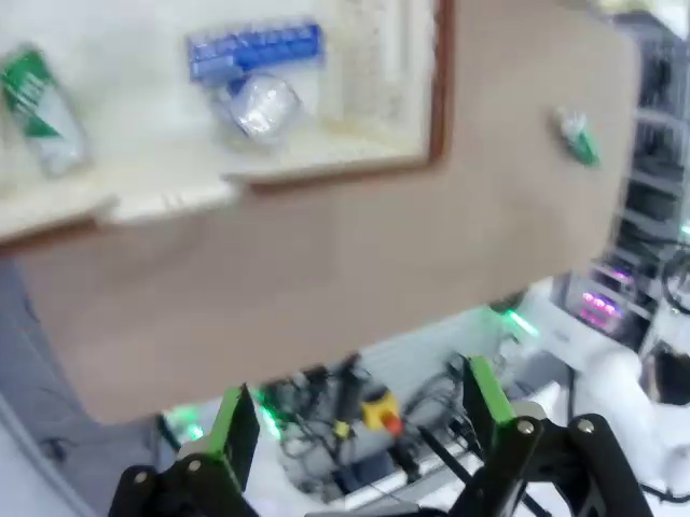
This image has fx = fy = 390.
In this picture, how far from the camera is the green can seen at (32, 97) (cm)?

25.5 centimetres

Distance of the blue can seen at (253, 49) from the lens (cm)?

34.2 centimetres

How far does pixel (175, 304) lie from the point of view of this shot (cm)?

43.1 centimetres

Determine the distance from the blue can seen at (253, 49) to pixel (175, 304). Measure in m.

0.296 metres

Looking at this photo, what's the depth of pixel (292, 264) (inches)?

19.9 inches

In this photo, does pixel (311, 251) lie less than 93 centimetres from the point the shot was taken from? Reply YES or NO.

YES

